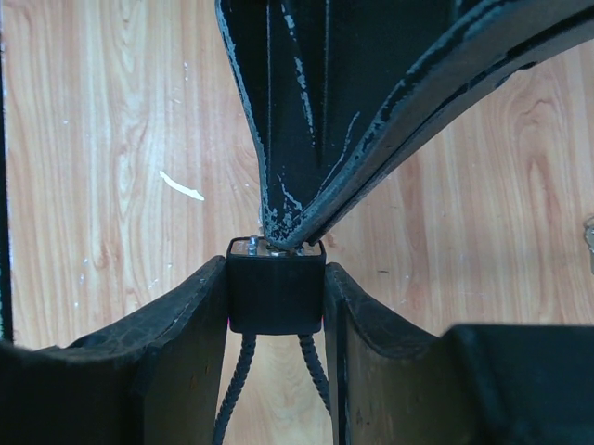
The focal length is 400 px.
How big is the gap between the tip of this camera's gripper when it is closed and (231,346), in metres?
0.132

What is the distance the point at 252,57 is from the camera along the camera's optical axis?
0.345 feet

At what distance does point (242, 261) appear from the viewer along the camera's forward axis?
0.426 feet

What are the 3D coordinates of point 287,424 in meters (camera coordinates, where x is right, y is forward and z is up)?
(-0.006, 0.260, -0.132)

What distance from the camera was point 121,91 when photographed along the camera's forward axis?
0.853 feet

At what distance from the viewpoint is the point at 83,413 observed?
0.168 ft

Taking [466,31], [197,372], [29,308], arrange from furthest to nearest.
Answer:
[29,308]
[197,372]
[466,31]

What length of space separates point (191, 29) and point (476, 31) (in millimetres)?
248

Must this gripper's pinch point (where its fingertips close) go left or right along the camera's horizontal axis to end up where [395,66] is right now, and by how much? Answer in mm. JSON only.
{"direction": "right", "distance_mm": 27}

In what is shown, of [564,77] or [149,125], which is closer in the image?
[149,125]

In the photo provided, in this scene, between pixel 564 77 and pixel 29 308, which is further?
pixel 564 77

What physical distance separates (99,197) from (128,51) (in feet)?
0.327

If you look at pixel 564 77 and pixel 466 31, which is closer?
pixel 466 31

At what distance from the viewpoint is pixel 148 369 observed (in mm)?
65

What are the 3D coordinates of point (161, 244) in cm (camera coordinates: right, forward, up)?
(-8.8, 25.8, -1.4)

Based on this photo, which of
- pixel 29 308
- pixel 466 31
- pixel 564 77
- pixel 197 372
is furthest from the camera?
pixel 564 77

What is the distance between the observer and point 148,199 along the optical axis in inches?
10.18

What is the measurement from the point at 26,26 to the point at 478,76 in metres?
0.295

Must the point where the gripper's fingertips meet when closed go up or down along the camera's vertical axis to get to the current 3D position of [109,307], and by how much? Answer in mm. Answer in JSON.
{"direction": "down", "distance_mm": 37}

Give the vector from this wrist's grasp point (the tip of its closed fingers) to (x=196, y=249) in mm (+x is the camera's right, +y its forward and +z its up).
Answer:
(-58, 111, -1)

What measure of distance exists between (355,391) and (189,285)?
6.4cm

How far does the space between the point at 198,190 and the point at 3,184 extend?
4.91 inches

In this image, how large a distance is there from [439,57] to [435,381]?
5.3cm

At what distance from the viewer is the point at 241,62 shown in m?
0.106

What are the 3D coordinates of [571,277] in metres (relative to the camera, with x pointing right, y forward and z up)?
(0.194, 0.281, -0.039)

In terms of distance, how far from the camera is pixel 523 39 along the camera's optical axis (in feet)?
0.229

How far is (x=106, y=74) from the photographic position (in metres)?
0.260
